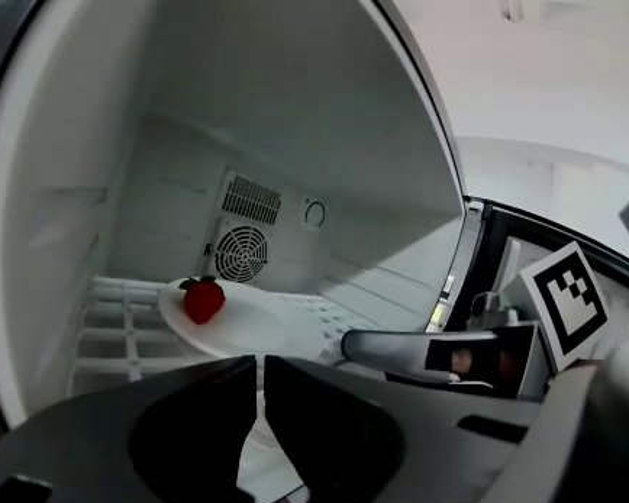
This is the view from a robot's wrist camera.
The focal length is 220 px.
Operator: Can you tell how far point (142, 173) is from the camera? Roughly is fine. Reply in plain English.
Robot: Roughly 167 millimeters from the viewpoint.
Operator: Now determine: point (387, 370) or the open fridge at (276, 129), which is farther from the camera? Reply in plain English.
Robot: That's the open fridge at (276, 129).
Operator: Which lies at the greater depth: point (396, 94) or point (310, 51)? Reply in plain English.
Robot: Point (396, 94) is the farther one.
